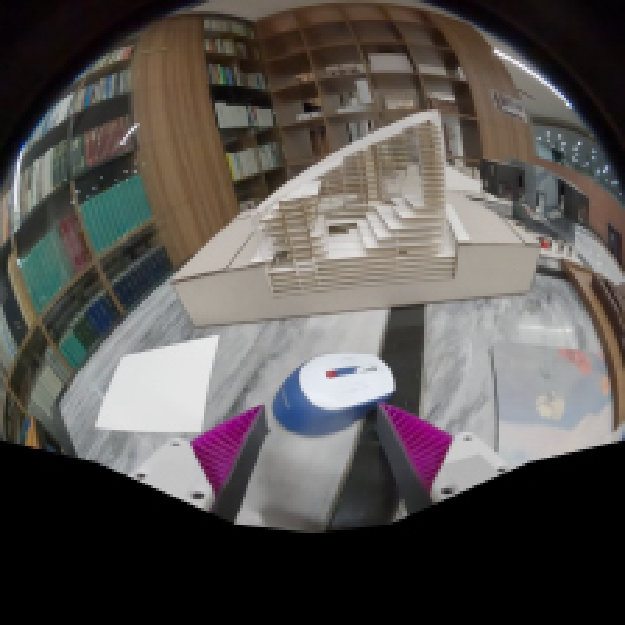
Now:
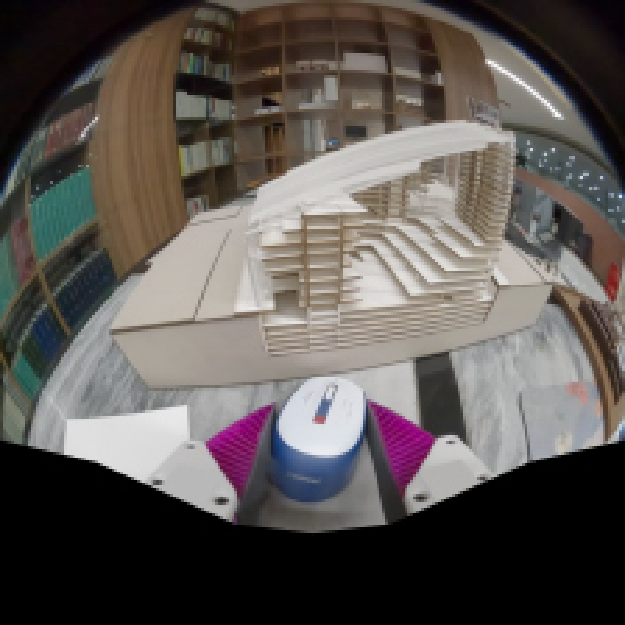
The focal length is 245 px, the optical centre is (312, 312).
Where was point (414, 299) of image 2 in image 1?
[371, 252]
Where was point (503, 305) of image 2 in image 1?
[469, 262]
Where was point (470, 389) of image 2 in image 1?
[436, 332]
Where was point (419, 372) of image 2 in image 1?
[391, 316]
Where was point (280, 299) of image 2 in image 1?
[281, 257]
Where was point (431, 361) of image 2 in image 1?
[404, 310]
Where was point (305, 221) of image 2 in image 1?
[281, 204]
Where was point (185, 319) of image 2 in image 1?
[220, 269]
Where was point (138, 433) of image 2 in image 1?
[179, 354]
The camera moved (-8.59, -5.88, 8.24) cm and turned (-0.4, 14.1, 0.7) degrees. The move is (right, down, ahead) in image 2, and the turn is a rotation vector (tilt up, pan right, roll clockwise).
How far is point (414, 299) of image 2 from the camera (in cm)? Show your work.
Same point in image 1: (371, 252)
Lens distortion: small
Corrected for the turn = (371, 252) rotated by (0.4, -14.1, -0.7) degrees = (309, 252)
Shift in x = 309 - 414 = -105 px
Pixels from centre = 309 - 312 = -3 px
Depth = (focal length · move right - pixels from centre · move ahead) / shift = (245 · (-8.59) - (-3) · 8.24) / (-105) = (-2104.55 - (-24.72)) / (-105) = -2079.83 / (-105) = 19.8 cm
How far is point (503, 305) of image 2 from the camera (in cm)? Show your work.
Same point in image 1: (469, 262)
Lens distortion: too large to triangulate
Depth ≈ 21.5 cm
